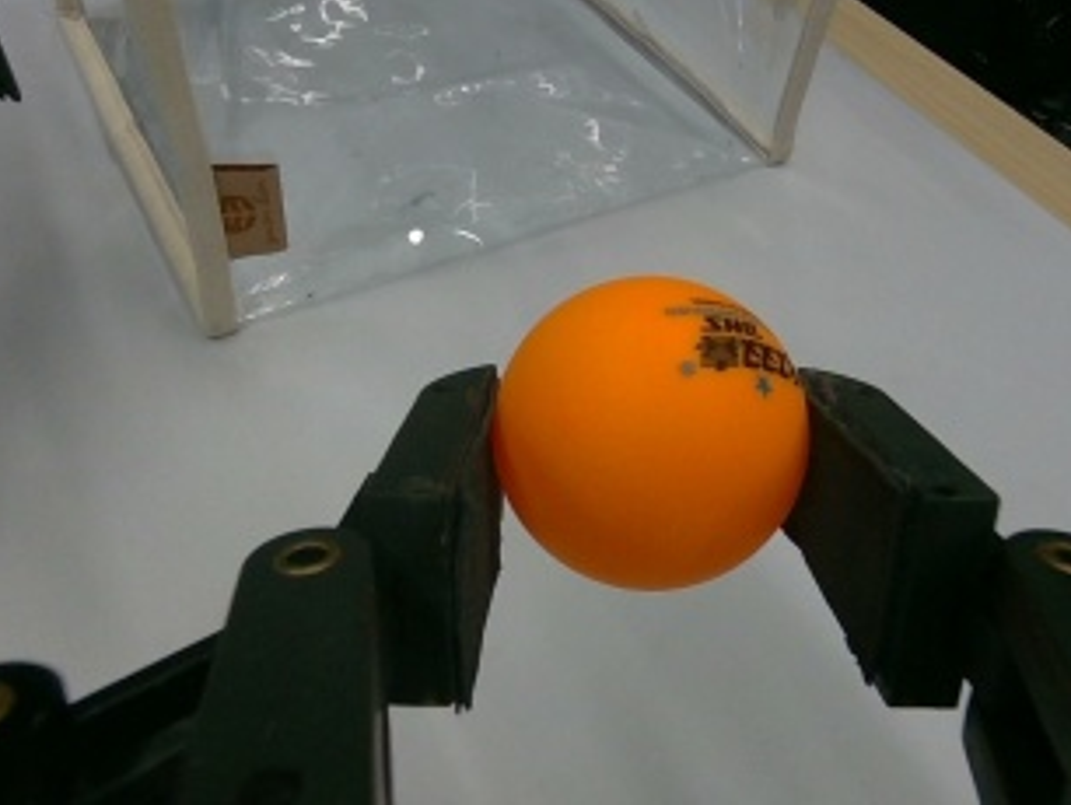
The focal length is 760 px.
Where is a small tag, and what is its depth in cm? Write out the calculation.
Location: (253, 204)
Edges: (222, 212), (281, 205)
Size in pixels = √((281 − 222)² + (212 − 205)²) = 59 px
Physical size ≈ 1.6 cm
Depth = focal length × physical size ÷ size in pixels = 760 × 1.6 ÷ 59 = 20.6 cm
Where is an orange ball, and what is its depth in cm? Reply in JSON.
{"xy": [652, 428], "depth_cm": 6.9}
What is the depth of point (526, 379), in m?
0.078
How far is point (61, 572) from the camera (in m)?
0.195
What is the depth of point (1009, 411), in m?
0.271
